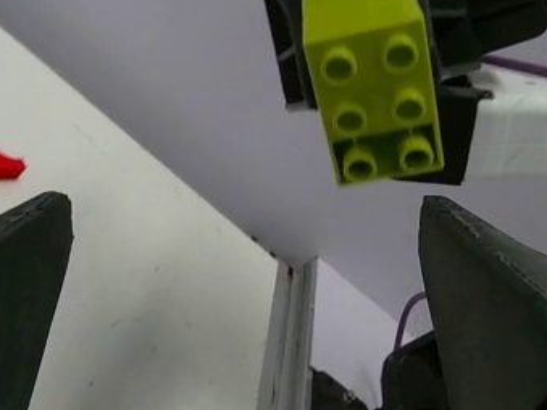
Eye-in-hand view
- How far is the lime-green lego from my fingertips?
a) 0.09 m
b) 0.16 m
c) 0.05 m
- c
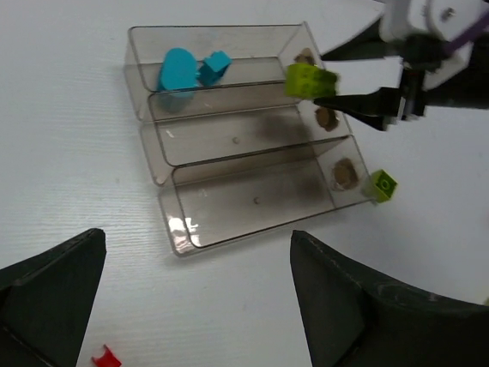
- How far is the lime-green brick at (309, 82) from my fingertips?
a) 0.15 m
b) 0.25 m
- b
